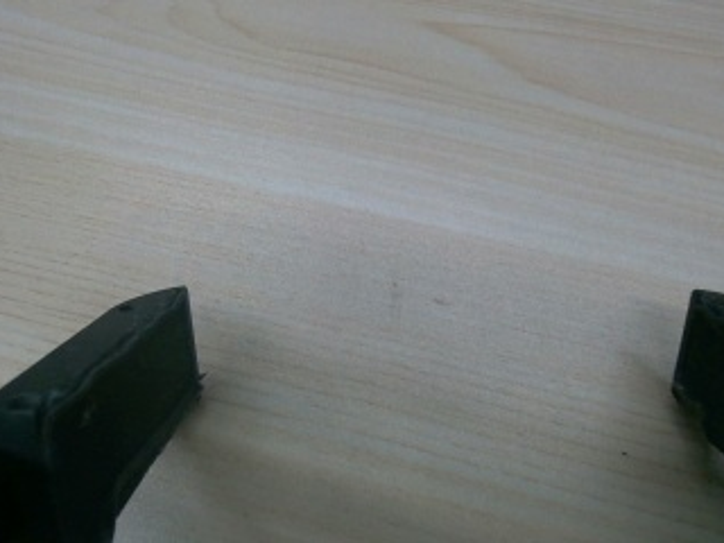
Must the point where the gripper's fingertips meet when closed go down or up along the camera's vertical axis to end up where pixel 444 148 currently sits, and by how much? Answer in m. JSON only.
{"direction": "up", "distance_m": 0.039}

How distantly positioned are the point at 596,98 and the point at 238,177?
3.91 inches

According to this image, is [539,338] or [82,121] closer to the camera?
[539,338]

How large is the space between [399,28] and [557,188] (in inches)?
2.80

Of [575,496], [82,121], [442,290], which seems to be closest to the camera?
[575,496]

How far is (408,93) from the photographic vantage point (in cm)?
13.6

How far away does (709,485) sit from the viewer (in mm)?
88

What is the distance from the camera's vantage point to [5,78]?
0.14m

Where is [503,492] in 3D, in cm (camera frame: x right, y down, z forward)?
(2.6, 4.1, 9.0)

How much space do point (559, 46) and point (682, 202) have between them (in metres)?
0.06

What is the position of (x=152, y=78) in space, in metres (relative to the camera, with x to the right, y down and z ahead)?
(-0.059, -0.055, 0.142)

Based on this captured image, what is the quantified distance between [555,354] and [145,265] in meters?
0.09

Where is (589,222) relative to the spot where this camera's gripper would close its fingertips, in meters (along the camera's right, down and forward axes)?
(0.039, -0.018, 0.004)

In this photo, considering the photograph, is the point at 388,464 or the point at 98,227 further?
the point at 98,227

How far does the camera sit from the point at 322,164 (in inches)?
4.98

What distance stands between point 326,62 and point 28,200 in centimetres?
8.6

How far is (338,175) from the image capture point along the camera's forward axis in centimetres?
12.5

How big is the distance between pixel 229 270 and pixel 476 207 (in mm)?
60

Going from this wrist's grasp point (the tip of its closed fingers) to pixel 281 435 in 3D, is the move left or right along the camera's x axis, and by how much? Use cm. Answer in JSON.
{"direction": "left", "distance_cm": 3.1}

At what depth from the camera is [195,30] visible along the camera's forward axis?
0.15 meters

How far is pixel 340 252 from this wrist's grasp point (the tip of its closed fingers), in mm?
23

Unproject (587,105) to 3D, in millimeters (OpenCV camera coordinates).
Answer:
(62, -46, 132)

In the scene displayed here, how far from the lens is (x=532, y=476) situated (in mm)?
91

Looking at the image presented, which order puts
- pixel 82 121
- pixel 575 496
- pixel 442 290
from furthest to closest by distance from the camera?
pixel 82 121
pixel 442 290
pixel 575 496

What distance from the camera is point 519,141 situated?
0.13m

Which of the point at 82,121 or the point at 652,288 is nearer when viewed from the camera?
the point at 652,288

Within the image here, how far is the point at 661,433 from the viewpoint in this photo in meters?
0.09
